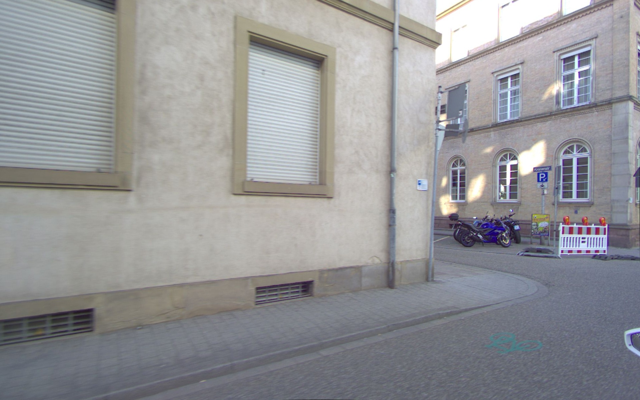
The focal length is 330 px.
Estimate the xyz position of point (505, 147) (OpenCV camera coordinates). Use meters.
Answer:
(9.89, -2.83, 17.72)

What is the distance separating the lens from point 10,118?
3.45 m

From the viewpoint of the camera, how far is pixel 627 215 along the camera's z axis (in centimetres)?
1388

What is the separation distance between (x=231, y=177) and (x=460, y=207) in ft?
59.2

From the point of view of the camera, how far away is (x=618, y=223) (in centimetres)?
1346

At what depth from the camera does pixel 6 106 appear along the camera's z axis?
3432 mm

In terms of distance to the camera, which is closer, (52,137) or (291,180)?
(52,137)

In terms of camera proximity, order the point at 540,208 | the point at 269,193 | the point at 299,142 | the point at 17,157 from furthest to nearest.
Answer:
the point at 540,208
the point at 299,142
the point at 269,193
the point at 17,157

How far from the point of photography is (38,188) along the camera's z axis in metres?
3.47

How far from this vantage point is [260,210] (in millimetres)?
4797

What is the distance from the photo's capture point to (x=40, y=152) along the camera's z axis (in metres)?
3.59

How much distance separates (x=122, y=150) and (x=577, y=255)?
41.9 feet

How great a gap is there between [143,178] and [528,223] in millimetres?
14906

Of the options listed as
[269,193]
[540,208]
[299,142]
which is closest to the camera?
[269,193]

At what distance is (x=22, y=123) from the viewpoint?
348 cm

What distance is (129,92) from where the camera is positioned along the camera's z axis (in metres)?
3.89

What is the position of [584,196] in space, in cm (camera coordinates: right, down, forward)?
(1178, -24, 1477)

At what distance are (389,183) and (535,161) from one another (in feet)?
45.7

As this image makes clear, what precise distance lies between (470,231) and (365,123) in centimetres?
932

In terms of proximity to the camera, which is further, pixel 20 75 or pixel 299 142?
pixel 299 142

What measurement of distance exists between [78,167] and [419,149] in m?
5.64

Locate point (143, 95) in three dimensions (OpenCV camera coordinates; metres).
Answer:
(-2.18, -1.26, 4.00)

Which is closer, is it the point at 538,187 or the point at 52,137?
the point at 52,137
